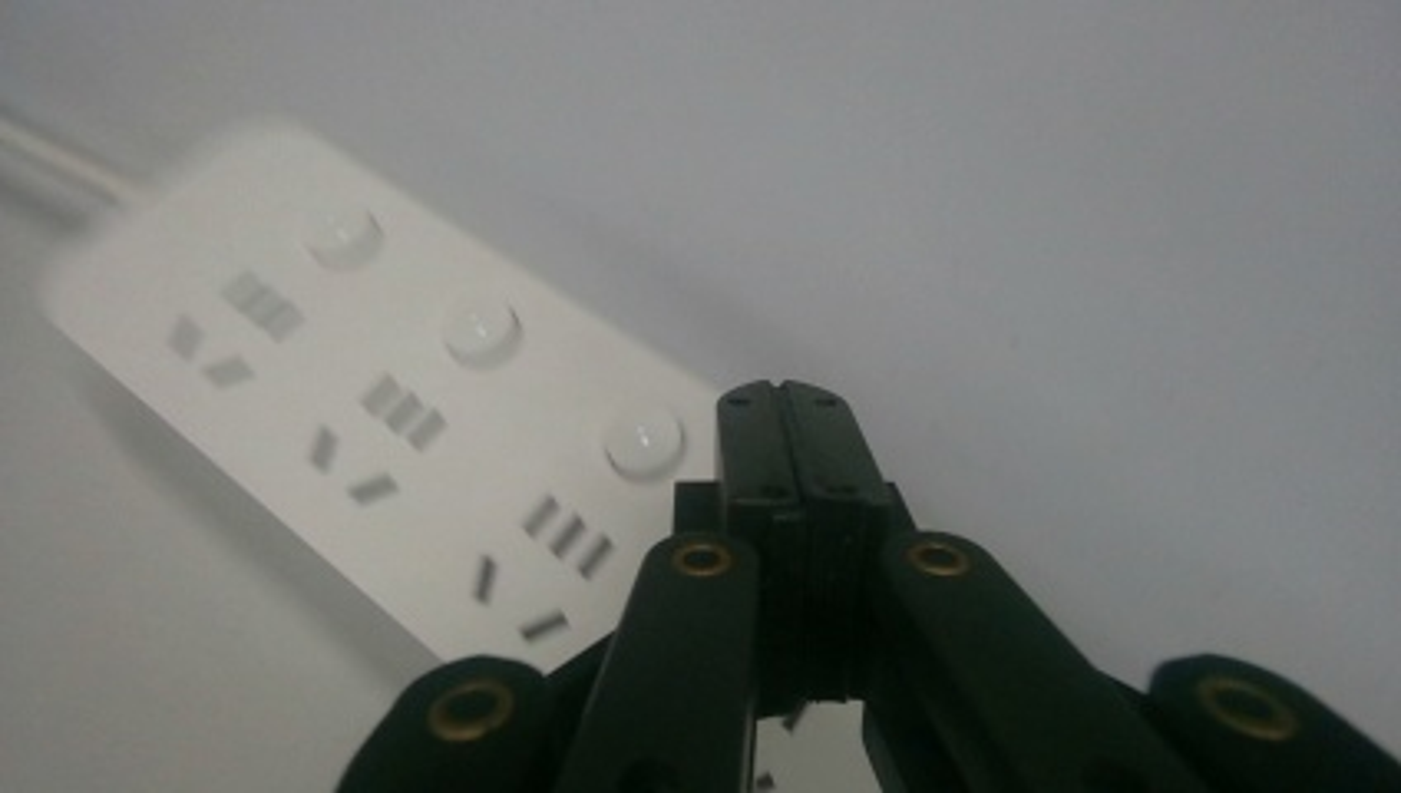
(1) What width must the gripper clear to close on the round button at (645, 441)?
Solution: around 1.3cm
(2) Tell me the distance from the viewpoint to the round button at (645, 441).
Solution: around 12.7cm
